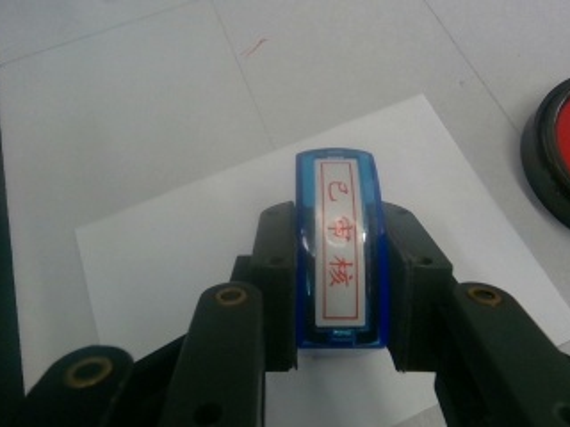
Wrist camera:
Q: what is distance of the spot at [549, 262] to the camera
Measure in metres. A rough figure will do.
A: 0.13 m
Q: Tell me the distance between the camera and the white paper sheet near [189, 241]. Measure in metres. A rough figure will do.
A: 0.15 m
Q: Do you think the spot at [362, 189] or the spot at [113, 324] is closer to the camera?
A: the spot at [362, 189]
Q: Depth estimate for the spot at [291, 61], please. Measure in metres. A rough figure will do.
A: 0.17 m
